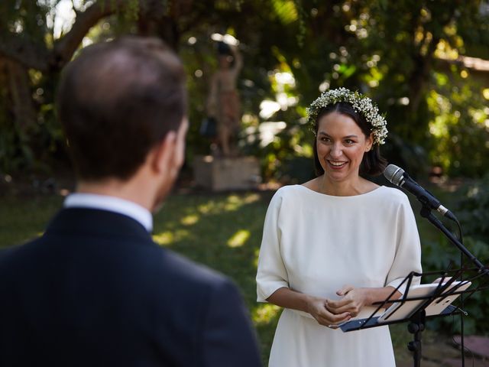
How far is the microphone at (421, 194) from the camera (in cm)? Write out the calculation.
Opposite edges: (383, 170), (456, 220)
True span parallel to the image plane ≈ 34.1 cm
Apparent span = sqrt((456 - 383)^2 + (220 - 170)^2) = 88 px
Focal length ≈ 690 px
Distance = focal length * true span / apparent span = 690 * 34.1 / 88 = 267.4 cm
